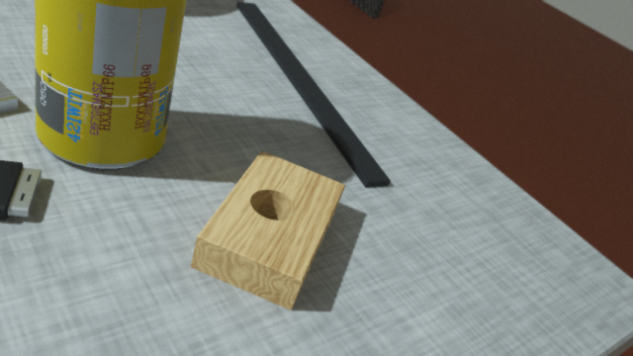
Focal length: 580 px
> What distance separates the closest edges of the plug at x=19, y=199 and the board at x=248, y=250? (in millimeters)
74
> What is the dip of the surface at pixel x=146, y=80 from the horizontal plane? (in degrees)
90
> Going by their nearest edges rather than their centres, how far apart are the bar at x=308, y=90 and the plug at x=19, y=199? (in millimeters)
175
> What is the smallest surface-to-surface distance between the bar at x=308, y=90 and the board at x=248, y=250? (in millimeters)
35
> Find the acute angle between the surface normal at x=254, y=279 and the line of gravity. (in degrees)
90
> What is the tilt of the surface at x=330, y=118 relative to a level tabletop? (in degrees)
0
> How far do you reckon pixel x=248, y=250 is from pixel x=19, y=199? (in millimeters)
104
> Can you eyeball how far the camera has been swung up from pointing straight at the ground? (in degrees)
55
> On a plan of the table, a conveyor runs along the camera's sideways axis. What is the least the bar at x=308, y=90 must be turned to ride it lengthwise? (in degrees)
66
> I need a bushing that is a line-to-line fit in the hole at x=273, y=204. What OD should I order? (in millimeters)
23
